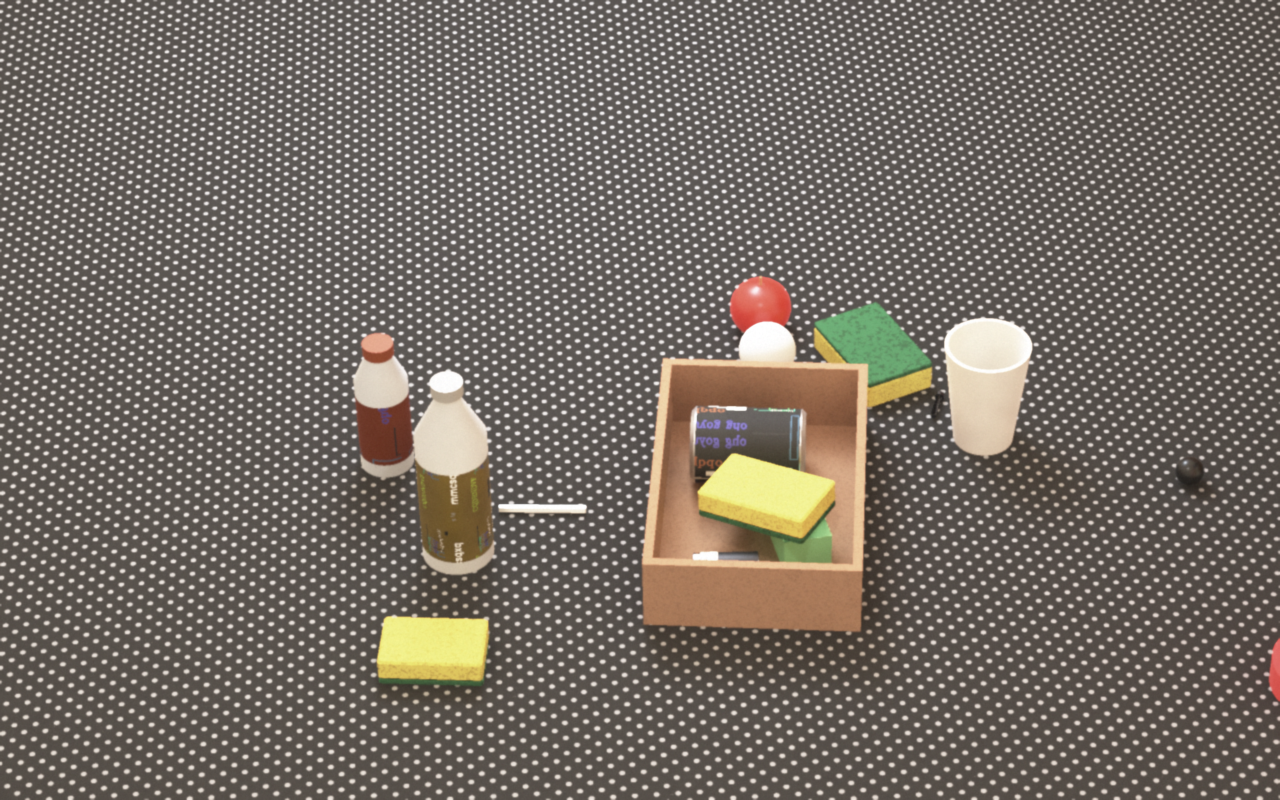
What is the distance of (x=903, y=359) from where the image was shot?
331.8 centimetres

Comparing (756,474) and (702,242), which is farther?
(702,242)

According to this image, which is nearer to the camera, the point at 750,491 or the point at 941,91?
the point at 750,491

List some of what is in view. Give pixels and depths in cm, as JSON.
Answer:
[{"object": "bottle", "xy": [453, 481], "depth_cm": 305.8}, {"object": "ball", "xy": [1189, 471], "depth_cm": 319.0}]

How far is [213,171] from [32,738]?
875 mm

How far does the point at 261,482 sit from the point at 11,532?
24.4cm

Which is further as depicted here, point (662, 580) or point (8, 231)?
point (8, 231)

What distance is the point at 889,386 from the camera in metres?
3.303

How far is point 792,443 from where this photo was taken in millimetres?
3167

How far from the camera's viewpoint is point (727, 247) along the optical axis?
11.552 ft

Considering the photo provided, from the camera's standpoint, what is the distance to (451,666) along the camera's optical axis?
3.000 metres

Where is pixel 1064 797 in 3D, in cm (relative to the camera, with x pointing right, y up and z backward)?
(36.9, -34.6, -289.3)

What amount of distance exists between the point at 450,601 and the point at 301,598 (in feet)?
0.459

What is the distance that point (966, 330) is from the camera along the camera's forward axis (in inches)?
127.19

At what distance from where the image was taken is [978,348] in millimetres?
3247

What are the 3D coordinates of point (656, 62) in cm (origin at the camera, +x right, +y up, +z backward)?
(1.9, 38.5, -379.7)

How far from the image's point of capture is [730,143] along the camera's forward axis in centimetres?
366.9

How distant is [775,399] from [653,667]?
1.191ft
